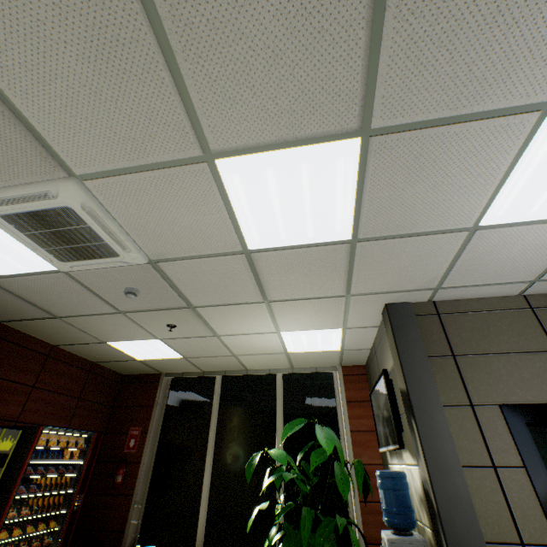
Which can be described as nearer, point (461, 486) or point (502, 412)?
point (461, 486)

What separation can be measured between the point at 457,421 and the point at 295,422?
2543 mm

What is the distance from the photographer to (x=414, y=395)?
283 centimetres

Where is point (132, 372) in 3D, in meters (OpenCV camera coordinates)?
(-3.23, 2.25, 6.24)

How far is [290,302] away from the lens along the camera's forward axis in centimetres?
345

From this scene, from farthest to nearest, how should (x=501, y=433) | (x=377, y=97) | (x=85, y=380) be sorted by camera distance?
(x=85, y=380) → (x=501, y=433) → (x=377, y=97)

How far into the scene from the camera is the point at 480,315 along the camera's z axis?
3.20 metres

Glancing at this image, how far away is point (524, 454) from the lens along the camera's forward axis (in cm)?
243

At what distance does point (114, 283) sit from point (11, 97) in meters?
1.96

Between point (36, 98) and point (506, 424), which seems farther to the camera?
point (506, 424)

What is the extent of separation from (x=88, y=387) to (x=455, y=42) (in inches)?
277

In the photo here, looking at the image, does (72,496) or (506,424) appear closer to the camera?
(506,424)

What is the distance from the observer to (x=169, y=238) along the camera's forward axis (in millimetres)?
2479

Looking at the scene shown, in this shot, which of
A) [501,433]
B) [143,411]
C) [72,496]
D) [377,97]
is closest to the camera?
[377,97]

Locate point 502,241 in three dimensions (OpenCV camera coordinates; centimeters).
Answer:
(208, -29, 247)

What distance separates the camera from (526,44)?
4.31 feet

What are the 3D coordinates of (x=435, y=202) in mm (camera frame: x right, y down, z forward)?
(1251, -545, 2113)

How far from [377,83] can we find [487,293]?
2.95 m

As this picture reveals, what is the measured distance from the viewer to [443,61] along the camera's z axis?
1.37 metres

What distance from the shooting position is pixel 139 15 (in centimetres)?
124

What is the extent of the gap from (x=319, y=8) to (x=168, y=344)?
4.73 metres

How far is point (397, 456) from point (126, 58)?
4797 millimetres

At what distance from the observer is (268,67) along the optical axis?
140cm
